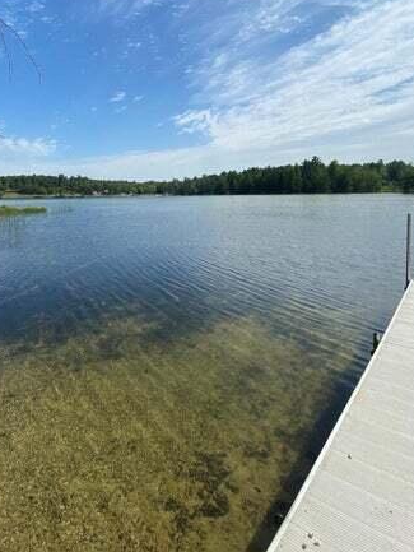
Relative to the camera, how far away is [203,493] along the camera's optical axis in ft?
16.9

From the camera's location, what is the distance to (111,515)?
469cm

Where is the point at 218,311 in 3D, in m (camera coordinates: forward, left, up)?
(12.09, -0.31, -1.14)

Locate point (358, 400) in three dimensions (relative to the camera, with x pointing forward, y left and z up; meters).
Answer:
(6.04, -2.35, -1.91)

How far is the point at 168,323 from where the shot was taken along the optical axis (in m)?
11.1

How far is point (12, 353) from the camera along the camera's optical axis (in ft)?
29.3

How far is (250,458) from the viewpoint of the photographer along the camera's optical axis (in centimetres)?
585

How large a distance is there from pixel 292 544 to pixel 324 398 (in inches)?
157

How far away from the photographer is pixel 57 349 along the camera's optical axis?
9183mm

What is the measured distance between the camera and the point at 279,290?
14.3 metres

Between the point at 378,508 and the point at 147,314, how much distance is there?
862 centimetres

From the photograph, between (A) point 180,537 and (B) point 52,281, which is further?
(B) point 52,281

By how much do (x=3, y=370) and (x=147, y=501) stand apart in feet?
17.2

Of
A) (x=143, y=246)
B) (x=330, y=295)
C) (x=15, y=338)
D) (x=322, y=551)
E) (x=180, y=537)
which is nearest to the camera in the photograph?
(x=322, y=551)

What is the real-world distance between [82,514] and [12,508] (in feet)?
3.08

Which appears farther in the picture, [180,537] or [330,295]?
[330,295]

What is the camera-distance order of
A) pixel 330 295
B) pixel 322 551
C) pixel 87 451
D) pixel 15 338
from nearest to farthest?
1. pixel 322 551
2. pixel 87 451
3. pixel 15 338
4. pixel 330 295

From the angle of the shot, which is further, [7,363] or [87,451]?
[7,363]

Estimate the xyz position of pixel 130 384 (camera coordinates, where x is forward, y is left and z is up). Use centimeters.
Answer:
(774, 175, -234)

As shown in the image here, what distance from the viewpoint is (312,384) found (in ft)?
26.2

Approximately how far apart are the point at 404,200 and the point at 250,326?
62542 millimetres

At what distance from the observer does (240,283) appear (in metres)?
15.2

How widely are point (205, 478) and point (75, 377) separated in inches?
154
